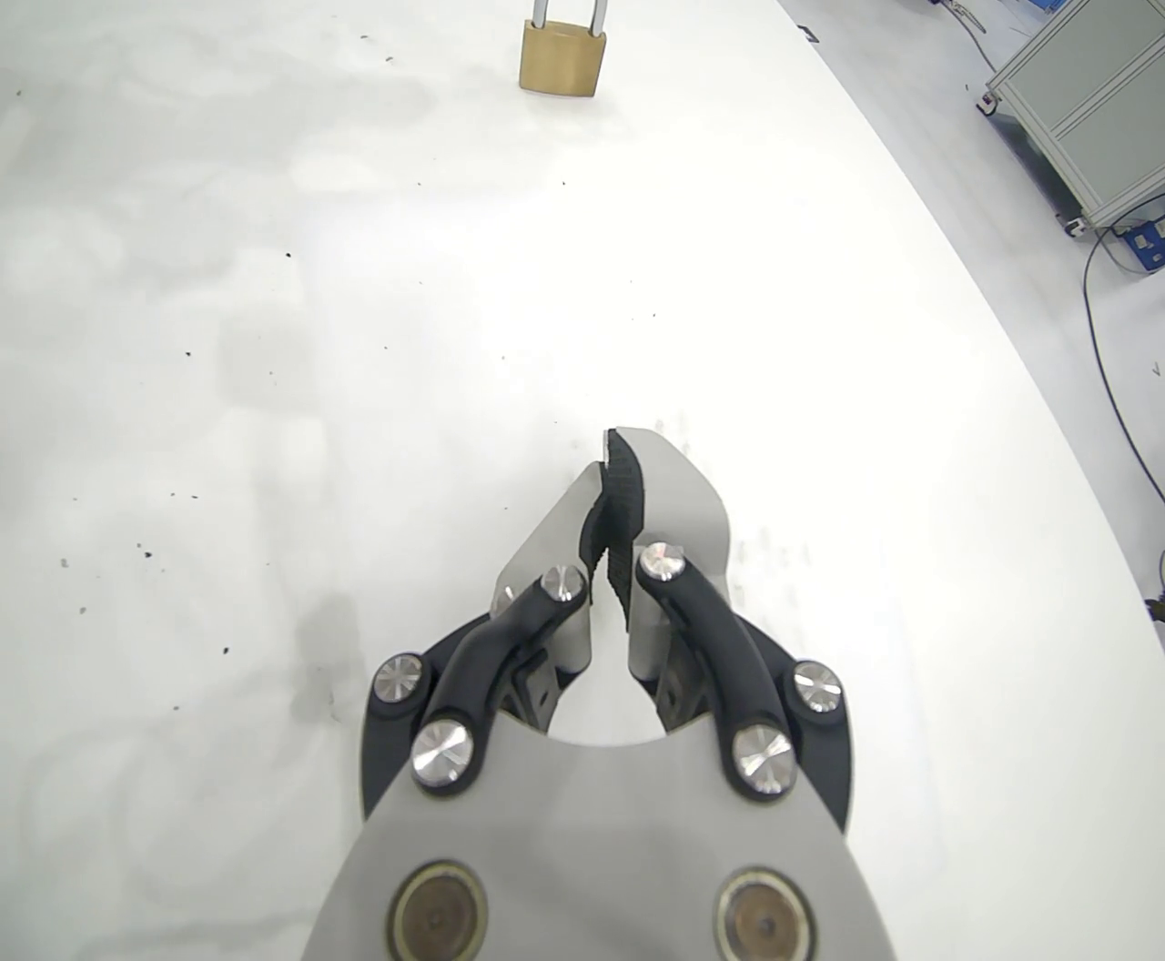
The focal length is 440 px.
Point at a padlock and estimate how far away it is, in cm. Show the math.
Pixel: (560, 55)
Edges: (522, 41), (604, 49)
Size in pixels = sqrt((604 - 522)^2 + (49 - 41)^2) = 82 px
Real size: about 4.5 cm
Distance = focal length * real size / size in pixels = 440 * 4.5 / 82 = 24.1 cm
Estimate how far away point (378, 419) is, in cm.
16.8
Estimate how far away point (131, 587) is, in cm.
13.4
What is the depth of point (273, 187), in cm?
19.3
